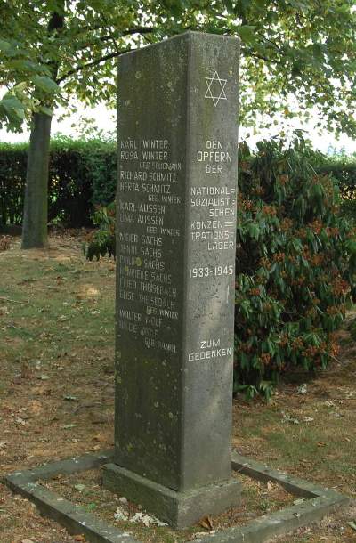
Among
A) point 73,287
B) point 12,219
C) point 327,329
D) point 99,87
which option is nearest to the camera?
point 327,329

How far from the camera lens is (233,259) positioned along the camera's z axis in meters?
4.40

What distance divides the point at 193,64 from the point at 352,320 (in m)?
4.96

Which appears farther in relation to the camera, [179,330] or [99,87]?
[99,87]

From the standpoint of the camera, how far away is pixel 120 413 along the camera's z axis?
15.5 feet

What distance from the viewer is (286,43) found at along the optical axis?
11.0 m

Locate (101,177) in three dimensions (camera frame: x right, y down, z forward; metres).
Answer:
(-1.71, -2.08, 16.83)

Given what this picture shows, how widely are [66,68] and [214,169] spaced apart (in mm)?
11208

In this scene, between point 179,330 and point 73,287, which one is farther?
point 73,287

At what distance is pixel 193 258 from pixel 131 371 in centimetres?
88

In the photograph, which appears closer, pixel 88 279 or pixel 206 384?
pixel 206 384

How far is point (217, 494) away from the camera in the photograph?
4.38 meters

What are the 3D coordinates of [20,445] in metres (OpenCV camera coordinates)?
(-1.15, 1.26, 5.51)

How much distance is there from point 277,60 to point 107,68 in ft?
12.5

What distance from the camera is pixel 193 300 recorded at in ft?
13.8

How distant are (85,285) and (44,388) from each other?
434 centimetres

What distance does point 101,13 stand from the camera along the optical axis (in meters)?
12.4

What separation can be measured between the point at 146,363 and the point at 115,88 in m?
10.9

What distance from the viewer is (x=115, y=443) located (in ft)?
15.6

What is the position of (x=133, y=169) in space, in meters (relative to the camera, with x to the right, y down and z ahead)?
(-0.26, -0.60, 4.50)

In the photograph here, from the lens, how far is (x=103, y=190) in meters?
16.9

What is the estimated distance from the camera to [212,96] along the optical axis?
4.16m

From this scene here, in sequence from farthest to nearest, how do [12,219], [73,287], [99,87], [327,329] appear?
[12,219], [99,87], [73,287], [327,329]
